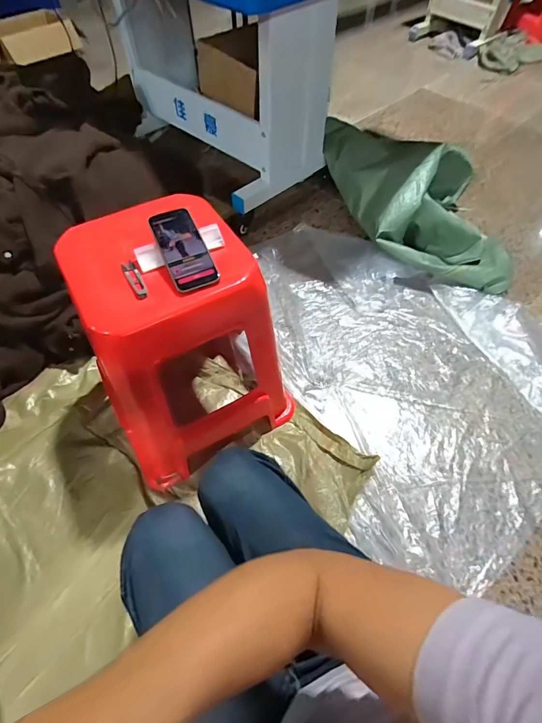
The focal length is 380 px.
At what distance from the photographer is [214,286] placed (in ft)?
2.084

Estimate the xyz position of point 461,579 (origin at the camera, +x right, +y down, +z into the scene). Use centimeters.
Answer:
(42.3, 48.4, 83.7)

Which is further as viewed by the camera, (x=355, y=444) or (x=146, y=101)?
(x=146, y=101)

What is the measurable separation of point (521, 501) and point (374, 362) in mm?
510

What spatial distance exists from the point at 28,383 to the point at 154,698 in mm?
1091

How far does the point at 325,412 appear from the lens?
3.478ft

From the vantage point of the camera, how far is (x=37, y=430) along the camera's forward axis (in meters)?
1.011

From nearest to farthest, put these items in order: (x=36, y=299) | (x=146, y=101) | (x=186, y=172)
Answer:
(x=36, y=299) → (x=146, y=101) → (x=186, y=172)

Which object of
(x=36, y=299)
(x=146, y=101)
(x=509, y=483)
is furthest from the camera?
(x=146, y=101)

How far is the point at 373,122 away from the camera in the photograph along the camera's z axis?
2.123m

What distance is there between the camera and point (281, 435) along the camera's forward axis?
1010 millimetres

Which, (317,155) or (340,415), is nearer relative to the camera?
(340,415)

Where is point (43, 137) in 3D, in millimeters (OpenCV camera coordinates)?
(-682, -671, 1132)

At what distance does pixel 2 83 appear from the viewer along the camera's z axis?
1212 millimetres

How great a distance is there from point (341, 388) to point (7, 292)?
0.964 m

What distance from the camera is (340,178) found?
4.898 ft

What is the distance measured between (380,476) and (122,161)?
1.202 meters

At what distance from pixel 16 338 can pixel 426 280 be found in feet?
4.589

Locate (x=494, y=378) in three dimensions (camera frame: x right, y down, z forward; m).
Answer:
(0.674, 0.050, 1.137)

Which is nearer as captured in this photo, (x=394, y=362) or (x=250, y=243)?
(x=394, y=362)

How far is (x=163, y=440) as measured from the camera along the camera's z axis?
0.816 m

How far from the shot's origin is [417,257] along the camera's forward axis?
4.068 feet

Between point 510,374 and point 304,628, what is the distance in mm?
1118
